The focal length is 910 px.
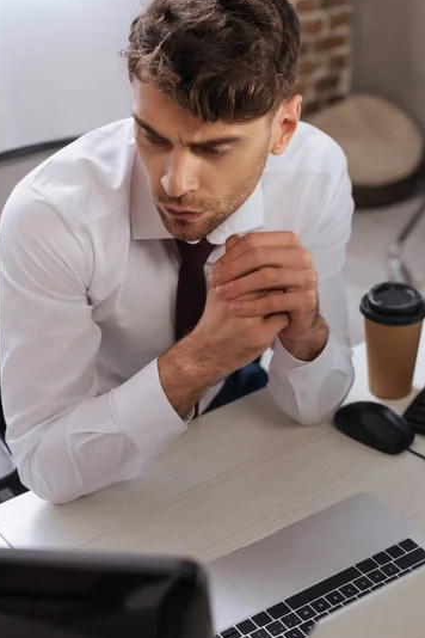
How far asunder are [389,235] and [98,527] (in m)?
2.25

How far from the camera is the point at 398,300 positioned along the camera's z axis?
129 centimetres

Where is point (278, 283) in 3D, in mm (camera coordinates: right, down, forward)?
(81, -43, 1119)

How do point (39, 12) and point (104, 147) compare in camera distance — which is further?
point (39, 12)

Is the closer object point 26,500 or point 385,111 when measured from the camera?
point 26,500

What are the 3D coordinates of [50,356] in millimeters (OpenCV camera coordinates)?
(-210, 49, 1183)

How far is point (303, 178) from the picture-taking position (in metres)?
1.40

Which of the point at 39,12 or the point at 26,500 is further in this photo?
the point at 39,12

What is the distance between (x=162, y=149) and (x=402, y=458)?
1.66 feet

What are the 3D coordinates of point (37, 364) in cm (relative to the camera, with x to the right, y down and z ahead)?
(-23, 6, 118)

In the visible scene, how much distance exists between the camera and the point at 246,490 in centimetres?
116

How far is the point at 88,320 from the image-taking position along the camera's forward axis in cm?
122

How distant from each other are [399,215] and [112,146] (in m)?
2.15

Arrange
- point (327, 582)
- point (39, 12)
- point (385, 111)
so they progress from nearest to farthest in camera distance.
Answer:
point (327, 582) < point (39, 12) < point (385, 111)

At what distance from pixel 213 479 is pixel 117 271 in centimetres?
31

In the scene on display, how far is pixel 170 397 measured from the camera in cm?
118

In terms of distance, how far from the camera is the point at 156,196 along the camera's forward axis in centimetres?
113

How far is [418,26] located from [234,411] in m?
2.39

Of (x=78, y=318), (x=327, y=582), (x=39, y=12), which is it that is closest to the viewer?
(x=327, y=582)

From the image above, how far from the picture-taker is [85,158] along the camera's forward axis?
127cm

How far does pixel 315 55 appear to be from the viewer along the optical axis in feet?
11.2

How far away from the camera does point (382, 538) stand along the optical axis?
1071 millimetres

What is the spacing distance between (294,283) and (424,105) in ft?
8.07
